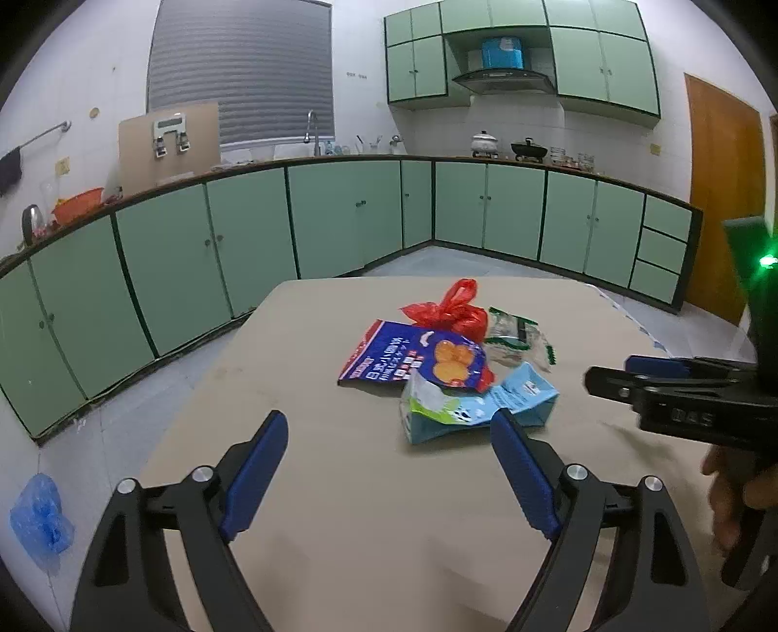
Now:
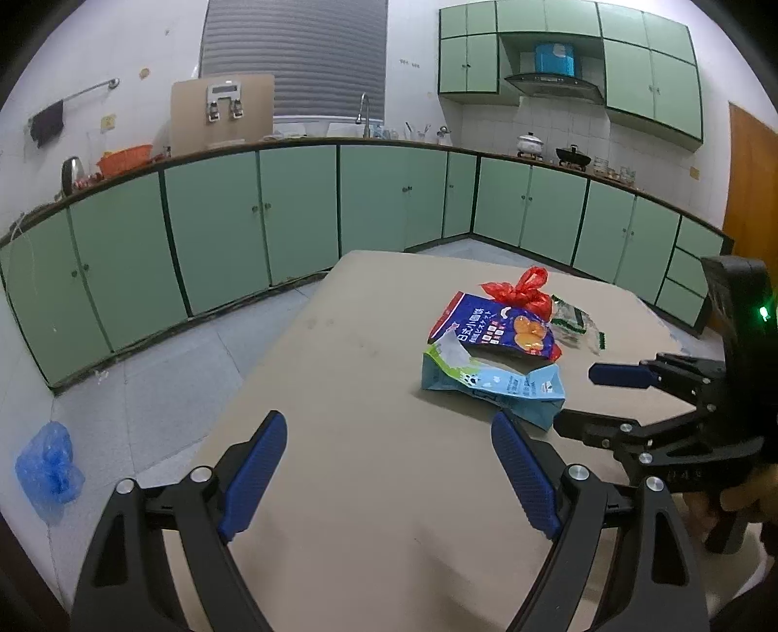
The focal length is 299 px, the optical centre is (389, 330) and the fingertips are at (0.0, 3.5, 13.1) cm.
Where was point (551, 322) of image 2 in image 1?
[485, 341]
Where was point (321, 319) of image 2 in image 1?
[231, 368]
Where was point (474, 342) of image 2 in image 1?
[385, 379]
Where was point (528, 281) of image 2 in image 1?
[454, 298]
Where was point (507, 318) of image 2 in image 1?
[428, 345]
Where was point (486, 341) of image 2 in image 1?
[398, 377]
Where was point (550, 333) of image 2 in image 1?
[481, 356]
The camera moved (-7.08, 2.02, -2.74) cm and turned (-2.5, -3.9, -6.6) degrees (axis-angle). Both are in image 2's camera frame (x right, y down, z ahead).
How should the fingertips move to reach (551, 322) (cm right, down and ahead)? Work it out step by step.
Match in image 1: (485, 341)
Lens distortion: too large to triangulate
Depth ≈ 29.9 cm
Right of the camera ≈ 18.1 cm
Down from the camera ≈ -1.0 cm
From the fingertips = (right, down, depth) − fingertips = (18.1, -1.0, 29.9) − (0.0, 3.5, 13.1) = (18.1, -4.5, 16.8) cm
Between the fingers? no
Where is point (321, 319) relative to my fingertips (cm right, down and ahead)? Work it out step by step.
Match in image 1: (231, 368)
Lens distortion: too large to triangulate
Depth ≈ 32.2 cm
Right of the camera = (x − centre x) × depth ÷ focal length = (321 − 389) × 32.2 ÷ 299 = -7.3 cm
Down from the camera = (y − centre y) × depth ÷ focal length = (319 − 330) × 32.2 ÷ 299 = -1.2 cm
From the fingertips = (right, down, depth) − fingertips = (-7.3, -1.2, 32.2) − (0.0, 3.5, 13.1) = (-7.3, -4.7, 19.1) cm
Between the fingers? no
